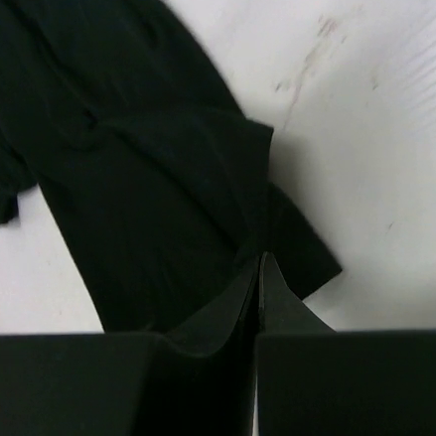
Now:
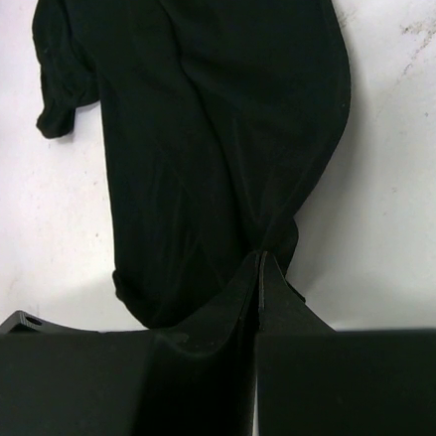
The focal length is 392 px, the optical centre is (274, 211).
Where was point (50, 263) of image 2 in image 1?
hidden
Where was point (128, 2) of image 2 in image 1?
[38, 92]
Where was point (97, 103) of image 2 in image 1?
[36, 187]
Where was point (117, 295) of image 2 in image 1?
hidden
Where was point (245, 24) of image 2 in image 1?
[143, 100]
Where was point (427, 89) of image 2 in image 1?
[307, 139]
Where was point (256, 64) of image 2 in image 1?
[160, 135]
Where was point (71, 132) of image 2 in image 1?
[16, 217]
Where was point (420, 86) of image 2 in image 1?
[301, 137]
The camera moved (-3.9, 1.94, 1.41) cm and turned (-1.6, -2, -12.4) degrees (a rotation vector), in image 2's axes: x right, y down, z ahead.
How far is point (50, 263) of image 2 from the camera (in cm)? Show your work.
Same point in image 1: hidden, so can't triangulate
Estimated depth: about 44.1 cm
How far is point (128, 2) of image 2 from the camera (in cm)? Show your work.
Same point in image 1: (38, 92)
Lens distortion: small
Without the rotation = (38, 92) rotated by (1.6, 2, 12.4) degrees = (85, 36)
Shift in x = 85 - 128 = -43 px
Pixels from centre = 85 - 274 = -189 px
Depth = (focal length * move right - pixels from centre * move ahead) / shift = (392 * (-3.9) - (-189) * 1.41) / (-43) = (-1528.8 - (-266.49)) / (-43) = -1262.31 / (-43) = 29.4 cm
